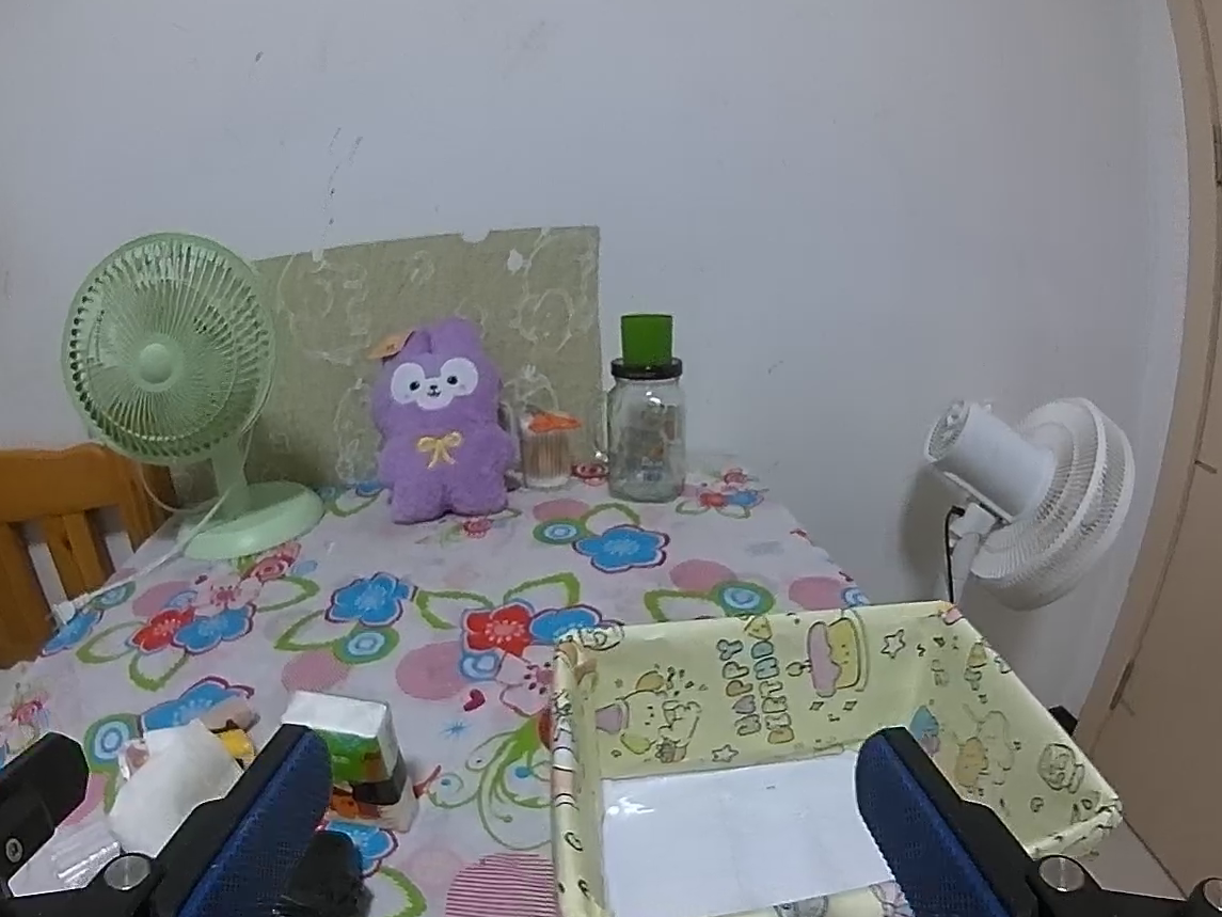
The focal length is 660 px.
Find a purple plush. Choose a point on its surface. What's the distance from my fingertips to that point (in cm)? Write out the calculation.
Where the fingertips would meet: at (598, 729), depth ≈ 12.9 cm
Purple plush: at (446, 455), depth ≈ 64.1 cm
Forward = object depth - fingertip depth = 64.1 - 12.9 = 51.2 cm
Right of the fingertips ≈ -14.7 cm
Down from the fingertips ≈ -12.9 cm
Total distance = √(forward² + right² + down²) = √(51.2² + (-14.7)² + (-12.9)²) = 54.8 cm
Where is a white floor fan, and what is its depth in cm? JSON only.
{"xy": [1045, 484], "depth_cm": 67.4}
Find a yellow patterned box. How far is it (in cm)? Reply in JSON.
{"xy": [731, 695], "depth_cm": 30.1}
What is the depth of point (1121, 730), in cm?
101.8
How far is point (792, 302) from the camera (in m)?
0.752
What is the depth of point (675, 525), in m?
0.626
